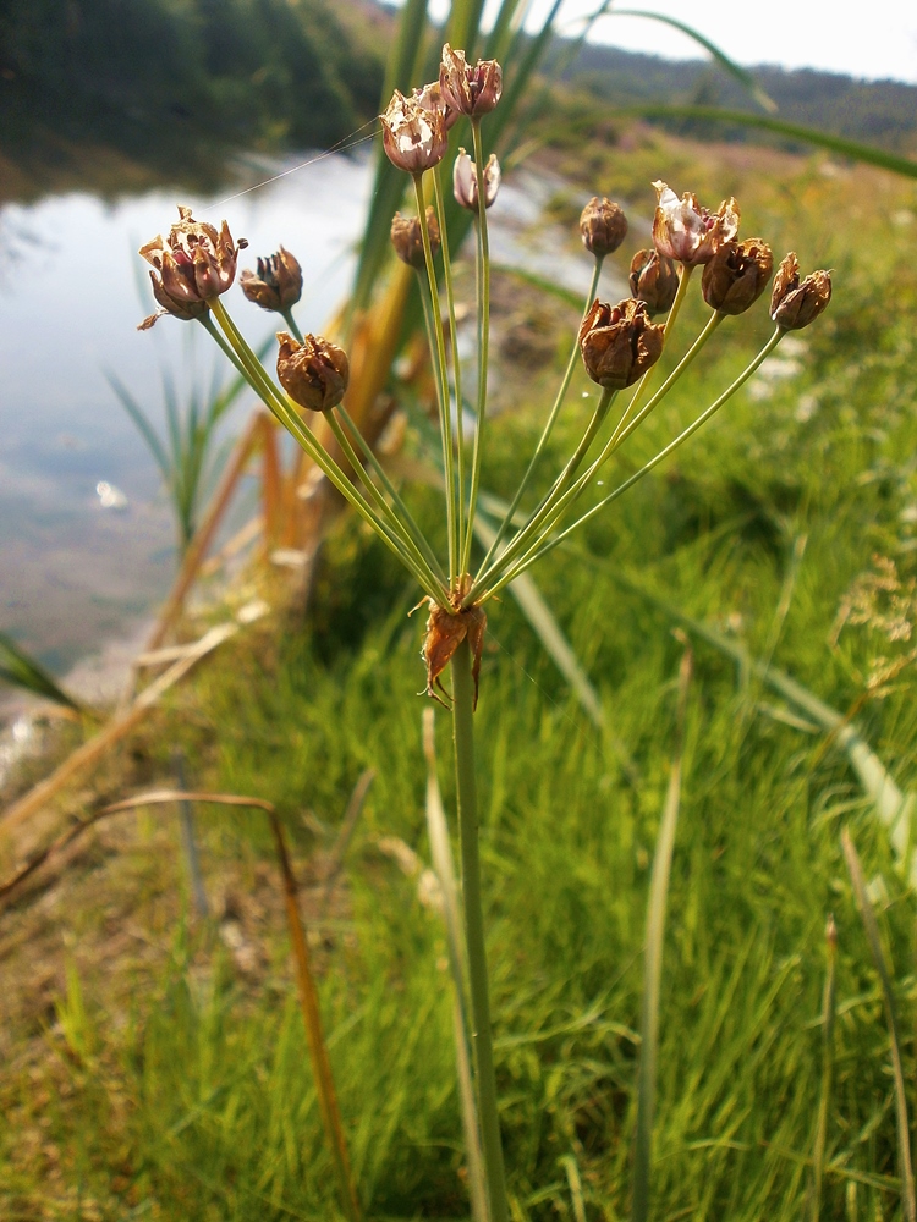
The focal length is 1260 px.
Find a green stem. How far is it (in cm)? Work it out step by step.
Pixel: (483, 337)
Edges: (465, 572), (479, 121)
Size in the image = √((479 − 465)² + (572 − 121)²) = 451 px
Physical size ≈ 7.2 cm
Distance from the camera = focal length × physical size ÷ size in the image = 1260 × 7.2 ÷ 451 = 20.1 cm
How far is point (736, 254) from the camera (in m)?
0.191
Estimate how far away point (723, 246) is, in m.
0.190
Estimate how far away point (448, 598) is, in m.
0.205
